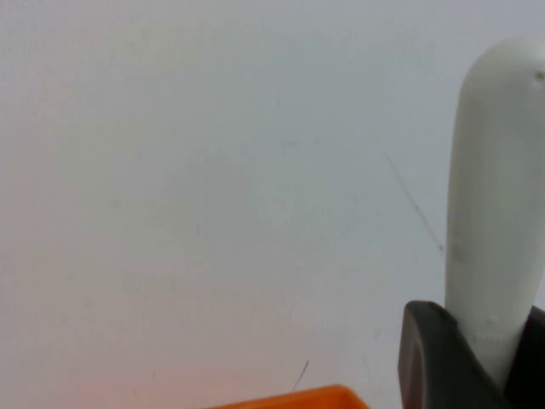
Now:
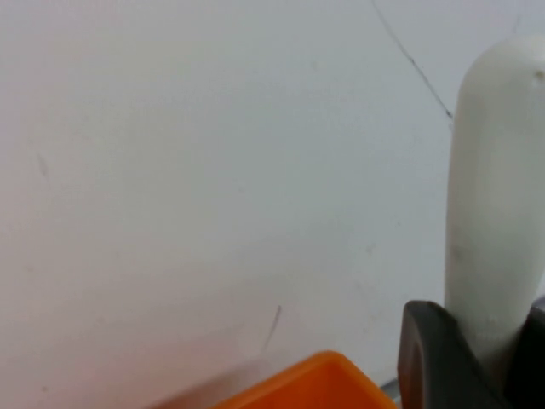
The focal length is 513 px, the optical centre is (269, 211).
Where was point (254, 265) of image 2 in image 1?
[288, 322]
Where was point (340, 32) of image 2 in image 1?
[364, 183]
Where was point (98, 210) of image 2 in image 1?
[207, 261]
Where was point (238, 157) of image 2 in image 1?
[292, 246]
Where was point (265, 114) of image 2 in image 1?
[313, 223]
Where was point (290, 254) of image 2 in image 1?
[313, 321]
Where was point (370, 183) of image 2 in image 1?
[374, 283]
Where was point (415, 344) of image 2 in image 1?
on the gripper
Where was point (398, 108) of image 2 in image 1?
[398, 235]
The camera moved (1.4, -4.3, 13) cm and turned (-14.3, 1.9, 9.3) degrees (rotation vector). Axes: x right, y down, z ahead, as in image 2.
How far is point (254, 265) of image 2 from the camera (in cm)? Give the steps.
Same point in image 1: (288, 322)
Lens distortion: small
Without the rotation = (288, 322) rotated by (14.3, -1.9, -9.3) degrees = (278, 190)
Shift in y = 190 - 265 = -75 px
Pixels from centre = 190 - 211 = -21 px
Depth = (focal length * move down - pixels from centre * move ahead) / shift = (513 * (-4.3) - (-21) * 13) / (-75) = (-2205.9 - (-273)) / (-75) = -1932.9 / (-75) = 25.8 cm
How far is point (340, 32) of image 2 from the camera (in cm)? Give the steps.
Same point in image 1: (364, 183)
Lens distortion: small
Without the rotation = (364, 183) rotated by (14.3, -1.9, -9.3) degrees = (334, 36)
Shift in x = 334 - 340 = -6 px, too small to triangulate
Depth ~ 22.5 cm
